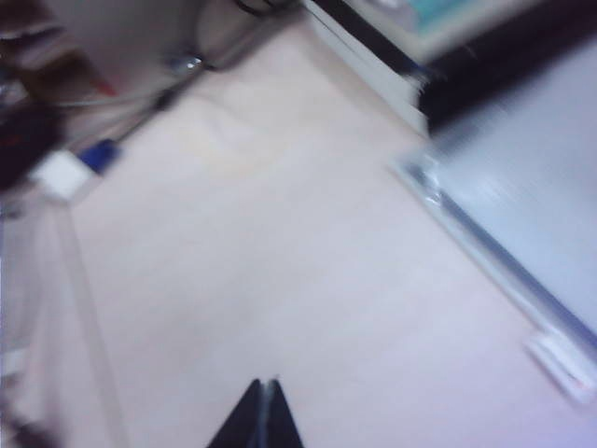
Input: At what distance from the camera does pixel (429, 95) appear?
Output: 34.1 centimetres
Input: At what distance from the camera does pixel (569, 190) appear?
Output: 30.9 centimetres
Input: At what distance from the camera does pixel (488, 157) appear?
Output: 33.9 centimetres
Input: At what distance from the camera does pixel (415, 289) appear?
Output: 30.0 centimetres
